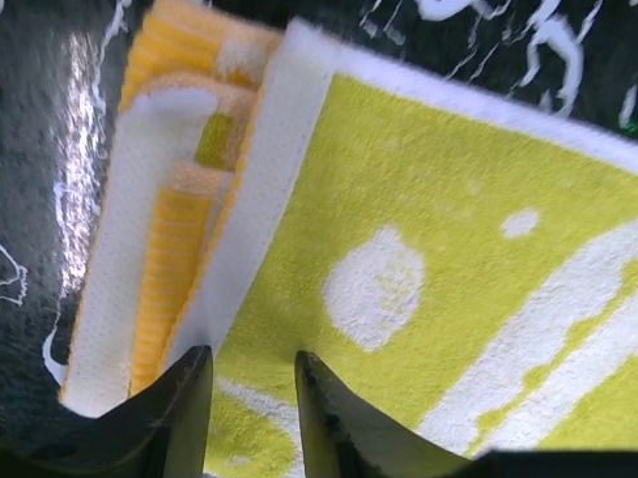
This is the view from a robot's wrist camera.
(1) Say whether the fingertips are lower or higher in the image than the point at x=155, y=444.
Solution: higher
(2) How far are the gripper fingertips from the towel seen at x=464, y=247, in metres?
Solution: 0.069 metres
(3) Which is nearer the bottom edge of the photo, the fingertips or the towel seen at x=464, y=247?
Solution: the fingertips
